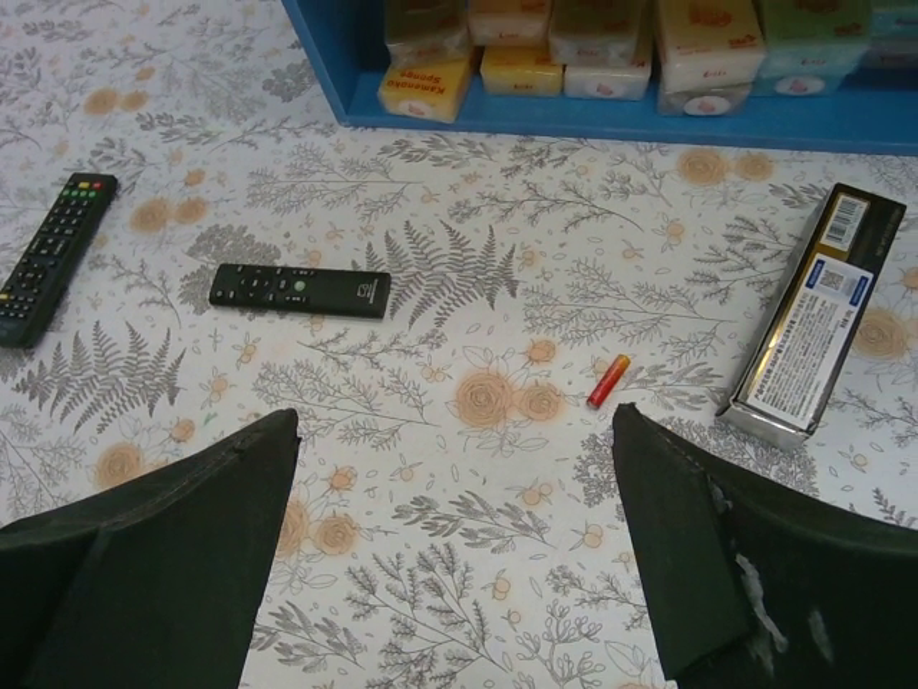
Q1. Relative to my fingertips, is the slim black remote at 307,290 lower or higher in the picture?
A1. Higher.

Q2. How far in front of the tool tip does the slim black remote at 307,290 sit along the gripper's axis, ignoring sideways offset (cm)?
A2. 24.7 centimeters.

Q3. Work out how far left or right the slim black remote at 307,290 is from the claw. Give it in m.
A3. Left: 0.122 meters.

